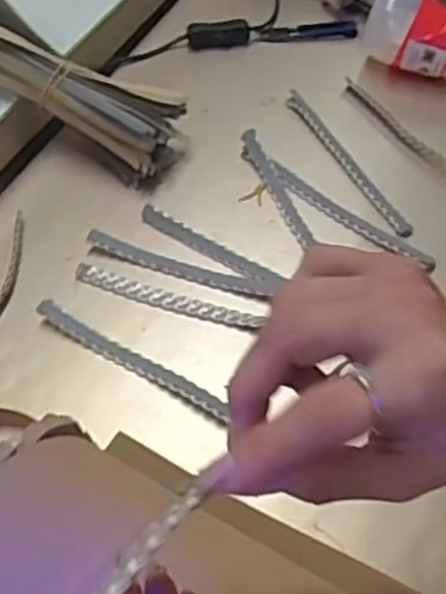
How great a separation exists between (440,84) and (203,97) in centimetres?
22.0

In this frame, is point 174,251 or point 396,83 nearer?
point 174,251

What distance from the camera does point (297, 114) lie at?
25.49 inches

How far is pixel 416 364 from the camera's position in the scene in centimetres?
21.5

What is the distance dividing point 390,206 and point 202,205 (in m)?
0.149

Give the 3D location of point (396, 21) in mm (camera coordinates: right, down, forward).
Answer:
(161, -253, 670)

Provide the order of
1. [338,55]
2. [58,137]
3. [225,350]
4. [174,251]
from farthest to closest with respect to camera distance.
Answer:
[338,55] > [58,137] > [174,251] > [225,350]

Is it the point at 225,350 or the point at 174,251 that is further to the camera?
the point at 174,251

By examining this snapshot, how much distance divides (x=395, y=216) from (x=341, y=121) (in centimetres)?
12.7

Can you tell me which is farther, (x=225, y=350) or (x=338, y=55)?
(x=338, y=55)

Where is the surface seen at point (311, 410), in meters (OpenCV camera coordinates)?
(0.027, 0.034, 0.215)

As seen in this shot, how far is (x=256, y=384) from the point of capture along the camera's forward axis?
22.8 cm

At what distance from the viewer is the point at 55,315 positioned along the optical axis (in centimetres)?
51.2

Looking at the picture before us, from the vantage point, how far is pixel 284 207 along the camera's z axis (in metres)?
0.579

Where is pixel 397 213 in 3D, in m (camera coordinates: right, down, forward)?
(0.138, -0.066, 0.566)

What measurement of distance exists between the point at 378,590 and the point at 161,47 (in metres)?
0.541

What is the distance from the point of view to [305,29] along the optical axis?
728 mm

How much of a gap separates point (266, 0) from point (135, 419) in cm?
53.5

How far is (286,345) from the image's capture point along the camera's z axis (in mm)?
224

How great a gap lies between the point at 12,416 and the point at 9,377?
0.039 m

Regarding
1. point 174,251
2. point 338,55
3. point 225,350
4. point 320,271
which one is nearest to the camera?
point 320,271

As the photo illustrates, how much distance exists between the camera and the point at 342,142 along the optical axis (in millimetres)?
621

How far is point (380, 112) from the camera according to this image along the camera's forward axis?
2.097 feet
